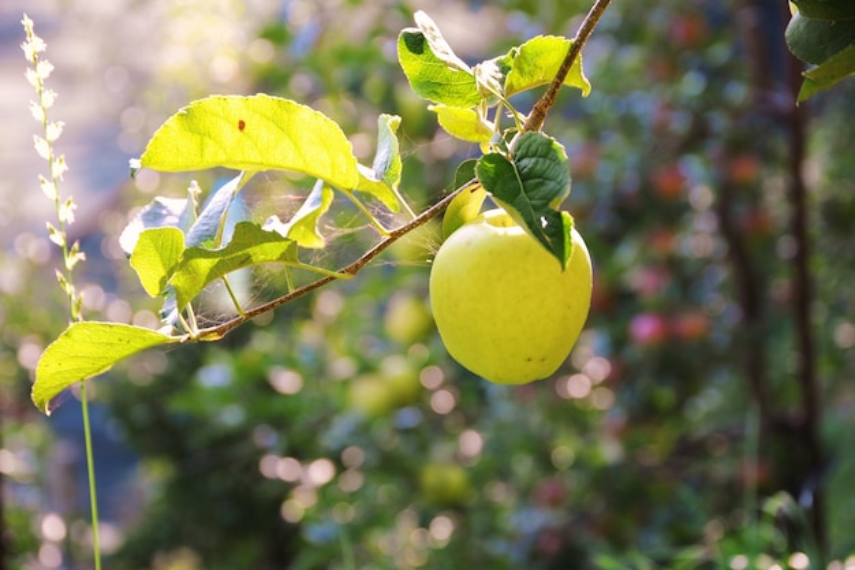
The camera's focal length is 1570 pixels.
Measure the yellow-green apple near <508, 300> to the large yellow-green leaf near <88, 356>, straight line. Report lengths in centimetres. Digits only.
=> 18.7
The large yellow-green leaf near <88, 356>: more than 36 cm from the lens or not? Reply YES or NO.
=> YES
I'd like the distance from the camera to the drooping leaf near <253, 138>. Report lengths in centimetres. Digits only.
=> 67.7
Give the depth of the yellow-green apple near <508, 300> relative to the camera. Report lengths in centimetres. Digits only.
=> 69.8
